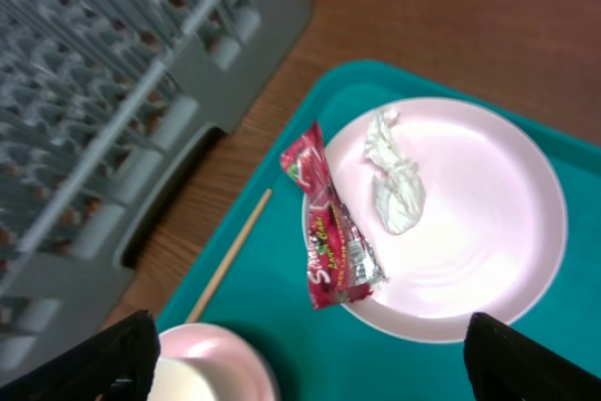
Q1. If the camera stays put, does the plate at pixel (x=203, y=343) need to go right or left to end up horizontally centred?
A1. right

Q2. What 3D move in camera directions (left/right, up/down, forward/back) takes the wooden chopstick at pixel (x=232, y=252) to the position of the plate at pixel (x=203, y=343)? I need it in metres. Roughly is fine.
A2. 0.01 metres to the left, 0.06 metres down, 0.06 metres back

